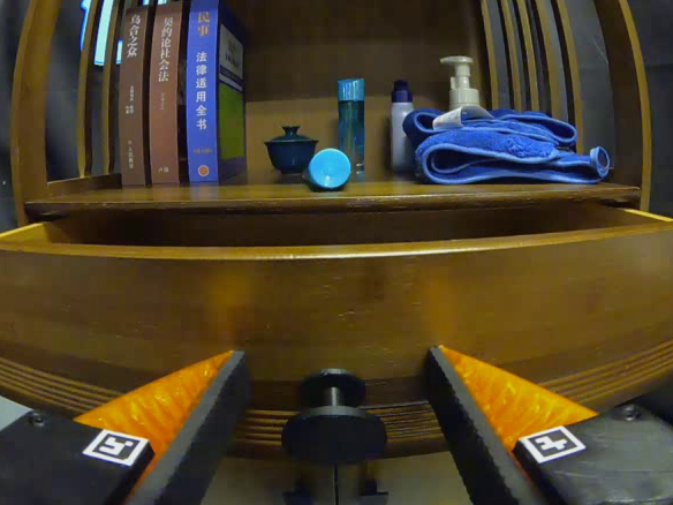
Question: Guess how far the curved brown wooden drawer seen at (329, 302) is from the lens. [meters] Just the number.
Answer: 0.138

Question: The spot at (370, 268) or the round black drawer knob seen at (332, 424), which one's closer?
Answer: round black drawer knob seen at (332, 424)

Question: the spot at (123, 60) further from lens than the spot at (405, 85)
(Y/N)
Answer: N.

Question: Give the depth of the spot at (274, 412) relative to the camera. [meters] Just the number.
Answer: 0.153

Question: Roughly how far is the round black drawer knob seen at (332, 424) from the spot at (576, 163) in the actual scene? [meters] Just the number.
Answer: 0.303

